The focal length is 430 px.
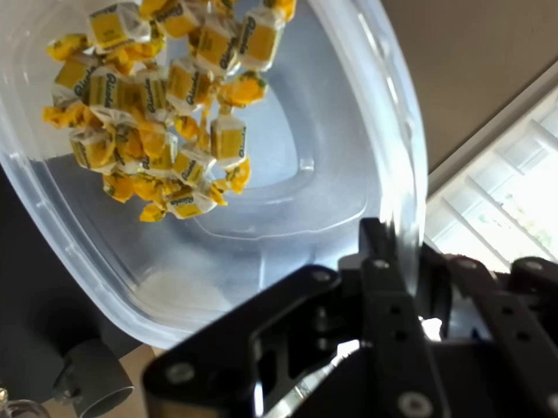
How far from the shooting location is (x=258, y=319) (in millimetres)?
104

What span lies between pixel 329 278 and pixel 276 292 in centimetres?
1.6

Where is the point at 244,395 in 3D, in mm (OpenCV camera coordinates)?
(-7, 38, 88)

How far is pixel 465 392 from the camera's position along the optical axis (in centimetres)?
8.1

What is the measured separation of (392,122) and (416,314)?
66mm

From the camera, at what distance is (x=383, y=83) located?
13.3cm

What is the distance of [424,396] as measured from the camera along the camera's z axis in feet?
0.231

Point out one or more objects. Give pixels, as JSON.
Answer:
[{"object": "tilted lunchbox", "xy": [292, 198]}, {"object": "tub", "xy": [286, 142]}]

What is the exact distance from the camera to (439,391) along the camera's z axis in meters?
0.072

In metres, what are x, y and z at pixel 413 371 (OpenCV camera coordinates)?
(0.025, 0.030, 0.076)

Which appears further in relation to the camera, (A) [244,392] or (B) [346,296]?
(B) [346,296]

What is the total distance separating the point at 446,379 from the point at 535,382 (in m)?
0.017

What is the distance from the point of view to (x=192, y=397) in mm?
83

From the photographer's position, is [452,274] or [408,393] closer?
[408,393]

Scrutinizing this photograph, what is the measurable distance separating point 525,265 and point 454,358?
1.88 inches

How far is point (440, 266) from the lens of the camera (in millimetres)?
126

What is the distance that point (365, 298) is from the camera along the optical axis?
0.342ft

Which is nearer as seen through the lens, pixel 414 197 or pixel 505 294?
pixel 505 294
